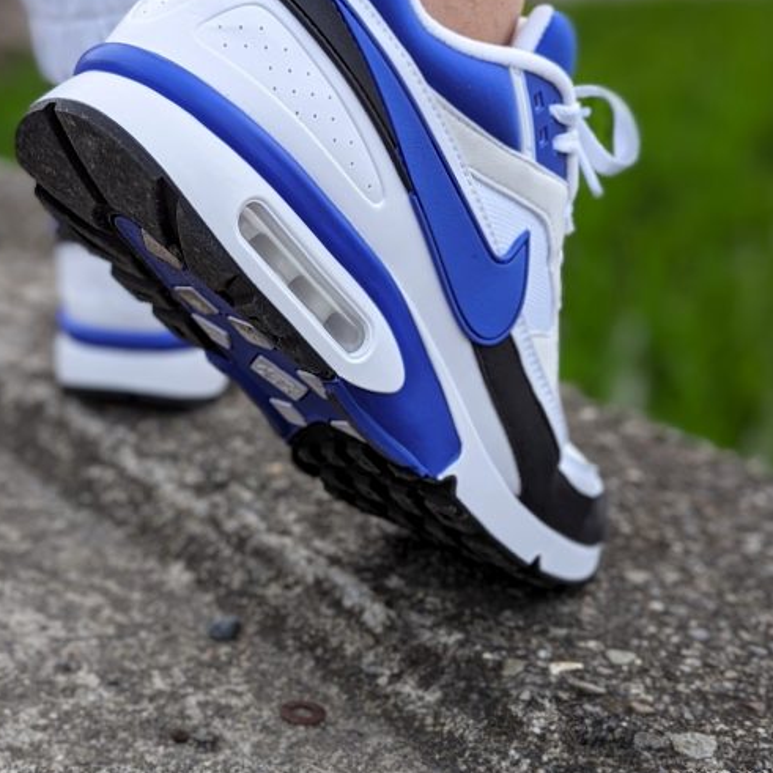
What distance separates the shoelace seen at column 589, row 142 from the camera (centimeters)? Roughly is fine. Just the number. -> 86
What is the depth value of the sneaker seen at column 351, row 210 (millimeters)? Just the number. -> 799
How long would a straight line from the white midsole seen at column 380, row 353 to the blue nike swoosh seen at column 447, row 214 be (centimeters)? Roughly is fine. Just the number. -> 5
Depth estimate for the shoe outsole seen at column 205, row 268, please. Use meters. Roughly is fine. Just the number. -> 0.78
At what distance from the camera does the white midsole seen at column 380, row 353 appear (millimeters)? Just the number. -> 804
